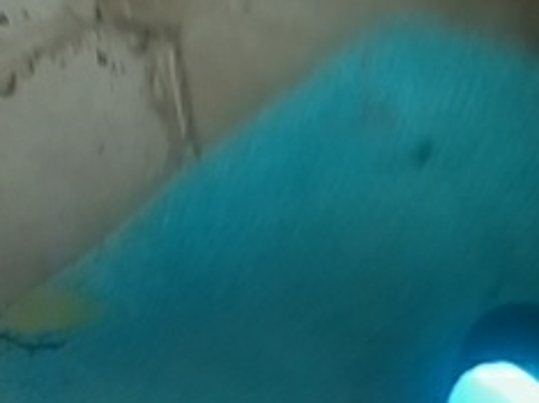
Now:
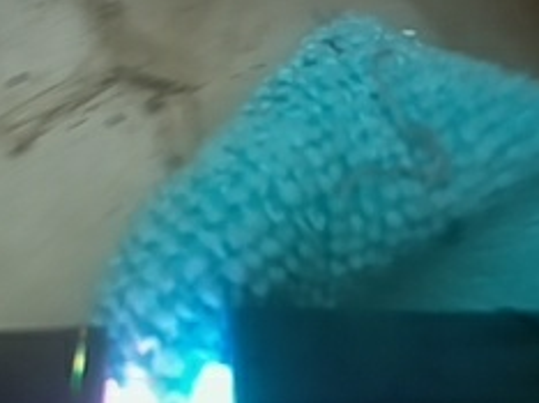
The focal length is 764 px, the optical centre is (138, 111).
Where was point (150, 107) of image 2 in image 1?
[137, 49]
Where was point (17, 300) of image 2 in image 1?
[9, 241]
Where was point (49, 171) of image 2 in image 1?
[37, 114]
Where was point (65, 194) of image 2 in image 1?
[54, 137]
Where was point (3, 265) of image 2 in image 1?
out of view
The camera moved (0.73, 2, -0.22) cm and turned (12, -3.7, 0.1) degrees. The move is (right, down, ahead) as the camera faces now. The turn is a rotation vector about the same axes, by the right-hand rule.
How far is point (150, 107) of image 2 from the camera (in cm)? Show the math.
Same point in image 1: (137, 49)
Lens distortion: small
With the camera's turn undone = (137, 49) rotated by (-12, 3.7, -0.1) degrees = (187, 210)
Disparity in y = 210 − 107 = 103 px
Pixels from centre = 210 − 111 = 99 px
Depth = (focal length × move down − pixels from centre × move ahead) / disparity = (764 × 2 − 99 × (-0.22)) / 103 = (1528 − (-21.78)) / 103 = 1549.78 / 103 = 15.0 cm
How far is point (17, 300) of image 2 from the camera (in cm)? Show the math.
Same point in image 1: (9, 241)
Lens distortion: small
With the camera's turn undone = (9, 241) rotated by (-12, 3.7, -0.1) degrees = (54, 413)
Disparity in y = 413 − 300 = 113 px
Pixels from centre = 413 − 111 = 302 px
Depth = (focal length × move down − pixels from centre × move ahead) / disparity = (764 × 2 − 302 × (-0.22)) / 113 = (1528 − (-66.44)) / 113 = 1594.44 / 113 = 14.1 cm
